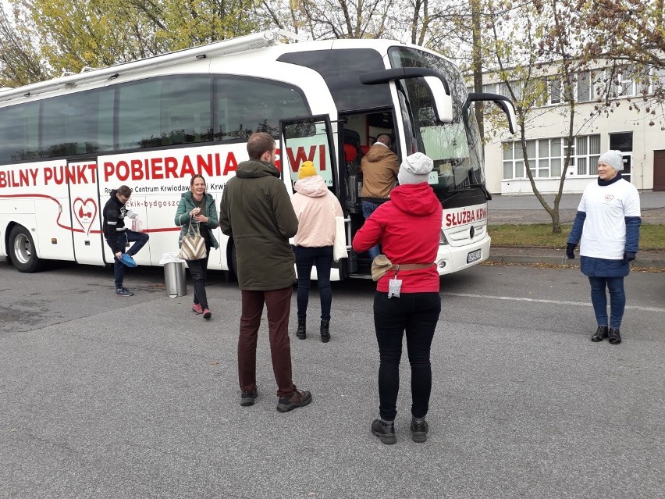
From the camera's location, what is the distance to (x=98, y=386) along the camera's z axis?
500cm

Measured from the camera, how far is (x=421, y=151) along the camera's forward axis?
7.74 meters

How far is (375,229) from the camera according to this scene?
11.9 ft

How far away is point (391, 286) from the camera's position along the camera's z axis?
11.7 ft

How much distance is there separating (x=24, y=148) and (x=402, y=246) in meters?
10.7

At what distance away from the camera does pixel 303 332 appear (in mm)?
6340

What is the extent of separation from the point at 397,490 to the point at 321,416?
45.0 inches

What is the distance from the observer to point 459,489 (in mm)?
3164

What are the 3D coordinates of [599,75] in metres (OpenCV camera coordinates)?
(6.68, -4.36, 14.72)

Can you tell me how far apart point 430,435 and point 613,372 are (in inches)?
80.0

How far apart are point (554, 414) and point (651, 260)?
6.90 meters

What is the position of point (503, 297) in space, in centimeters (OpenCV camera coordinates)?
(231, 65, 795)

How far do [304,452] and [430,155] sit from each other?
5.11 metres

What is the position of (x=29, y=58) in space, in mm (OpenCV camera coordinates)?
(-10304, -6472, 19969)

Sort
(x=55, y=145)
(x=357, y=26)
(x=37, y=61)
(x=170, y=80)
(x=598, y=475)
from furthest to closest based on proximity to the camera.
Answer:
(x=37, y=61) > (x=357, y=26) > (x=55, y=145) > (x=170, y=80) > (x=598, y=475)

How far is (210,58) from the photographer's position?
9.17 m

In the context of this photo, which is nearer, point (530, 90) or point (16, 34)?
point (530, 90)

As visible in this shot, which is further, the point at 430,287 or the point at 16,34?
the point at 16,34

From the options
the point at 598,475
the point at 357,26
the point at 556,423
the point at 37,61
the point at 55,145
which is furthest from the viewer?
the point at 37,61

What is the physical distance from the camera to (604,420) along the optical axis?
3.96 m

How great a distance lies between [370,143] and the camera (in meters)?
8.80

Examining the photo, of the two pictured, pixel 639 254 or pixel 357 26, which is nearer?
pixel 639 254

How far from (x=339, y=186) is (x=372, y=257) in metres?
1.07
